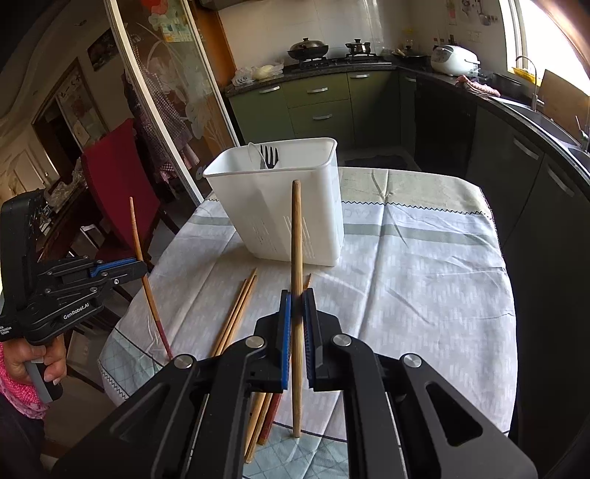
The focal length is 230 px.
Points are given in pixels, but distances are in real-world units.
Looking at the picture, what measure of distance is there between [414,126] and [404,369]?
1.71m

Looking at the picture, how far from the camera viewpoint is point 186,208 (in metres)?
1.91

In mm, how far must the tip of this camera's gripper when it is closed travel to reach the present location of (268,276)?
197

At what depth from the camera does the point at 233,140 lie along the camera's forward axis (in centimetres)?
156.2

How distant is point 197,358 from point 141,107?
1.17 m

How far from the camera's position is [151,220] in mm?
1118

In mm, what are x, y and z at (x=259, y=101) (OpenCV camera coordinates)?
(-251, -1044, 1431)

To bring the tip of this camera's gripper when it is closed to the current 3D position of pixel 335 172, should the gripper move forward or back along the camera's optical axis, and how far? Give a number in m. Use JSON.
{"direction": "forward", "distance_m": 0.092}

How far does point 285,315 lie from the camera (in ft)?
0.34

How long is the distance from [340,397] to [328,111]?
1.75 meters

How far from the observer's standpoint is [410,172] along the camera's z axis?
0.41 metres

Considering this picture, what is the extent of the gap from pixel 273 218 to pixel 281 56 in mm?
2089

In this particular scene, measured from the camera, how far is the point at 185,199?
2020mm

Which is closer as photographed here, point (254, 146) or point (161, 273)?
point (254, 146)

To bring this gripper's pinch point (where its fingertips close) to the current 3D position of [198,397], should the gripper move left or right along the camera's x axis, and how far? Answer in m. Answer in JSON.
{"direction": "left", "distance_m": 0.035}

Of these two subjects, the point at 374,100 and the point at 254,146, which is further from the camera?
the point at 374,100

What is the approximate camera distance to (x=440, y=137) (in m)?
0.99

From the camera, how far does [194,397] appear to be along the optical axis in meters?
0.06

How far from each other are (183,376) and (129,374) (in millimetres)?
339

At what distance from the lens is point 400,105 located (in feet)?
4.54

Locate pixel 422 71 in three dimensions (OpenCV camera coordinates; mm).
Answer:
(805, -1070, 928)

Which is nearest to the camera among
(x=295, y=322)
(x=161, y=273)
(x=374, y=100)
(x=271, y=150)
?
(x=295, y=322)

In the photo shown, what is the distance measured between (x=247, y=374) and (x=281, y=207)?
0.624 feet

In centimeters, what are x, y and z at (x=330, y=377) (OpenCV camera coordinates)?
(1.3, 4.6, 6.8)

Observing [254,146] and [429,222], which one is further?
[429,222]

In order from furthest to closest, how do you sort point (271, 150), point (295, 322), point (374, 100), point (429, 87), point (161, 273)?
point (374, 100) > point (429, 87) > point (161, 273) > point (271, 150) > point (295, 322)

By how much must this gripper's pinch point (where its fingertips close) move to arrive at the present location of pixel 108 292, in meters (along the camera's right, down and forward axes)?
(-0.163, 0.007, 0.019)
